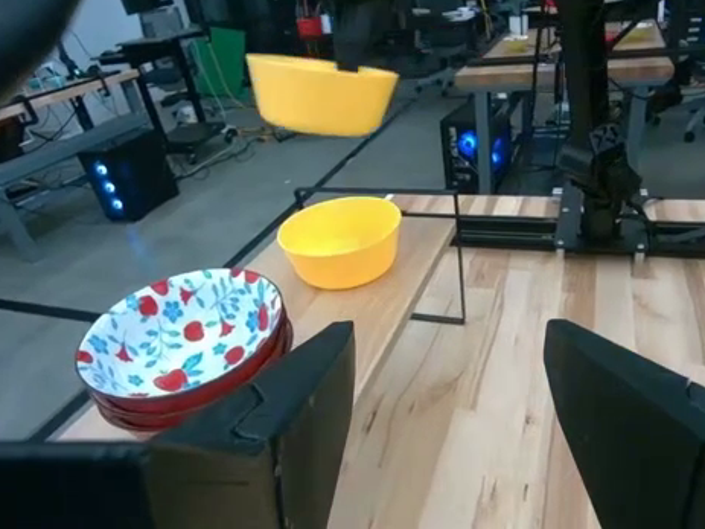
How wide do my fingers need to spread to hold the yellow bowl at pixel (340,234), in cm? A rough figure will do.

11 centimeters

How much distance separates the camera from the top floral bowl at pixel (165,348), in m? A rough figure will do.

0.34 meters

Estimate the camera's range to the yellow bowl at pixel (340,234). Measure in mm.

490 millimeters

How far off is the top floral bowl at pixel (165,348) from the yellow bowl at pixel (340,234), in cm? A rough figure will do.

20 centimeters

